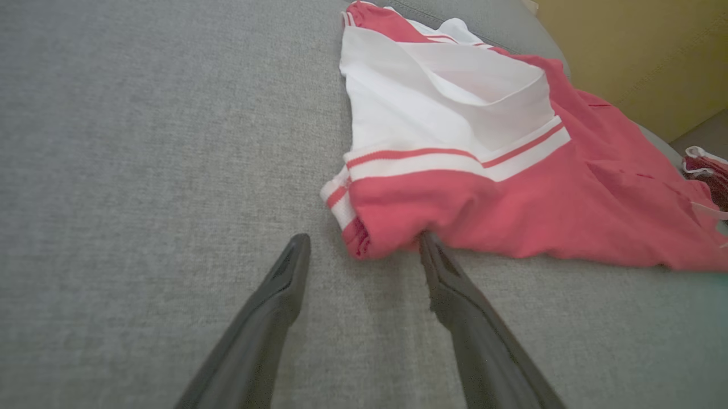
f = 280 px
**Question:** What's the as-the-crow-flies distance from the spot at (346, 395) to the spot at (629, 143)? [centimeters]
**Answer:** Approx. 36.1 cm.

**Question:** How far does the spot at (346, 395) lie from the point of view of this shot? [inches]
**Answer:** Approx. 3.5 in.

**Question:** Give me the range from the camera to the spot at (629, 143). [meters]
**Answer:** Approx. 0.275 m.

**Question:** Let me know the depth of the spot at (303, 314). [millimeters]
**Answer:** Approx. 95 mm.

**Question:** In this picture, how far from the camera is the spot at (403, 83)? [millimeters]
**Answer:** Approx. 164 mm.

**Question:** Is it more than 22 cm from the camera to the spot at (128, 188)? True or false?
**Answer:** False.

